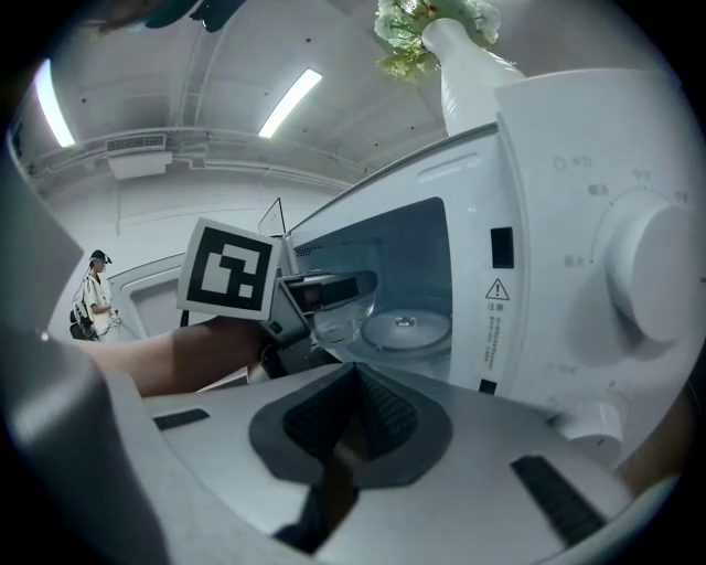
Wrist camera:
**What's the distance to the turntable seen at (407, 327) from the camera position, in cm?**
28.8

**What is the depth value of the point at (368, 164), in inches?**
170.7

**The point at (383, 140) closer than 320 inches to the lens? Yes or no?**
yes

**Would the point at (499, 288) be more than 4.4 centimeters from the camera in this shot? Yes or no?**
yes

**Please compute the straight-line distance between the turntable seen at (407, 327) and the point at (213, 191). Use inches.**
143.3

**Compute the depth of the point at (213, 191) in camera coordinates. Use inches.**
85.9

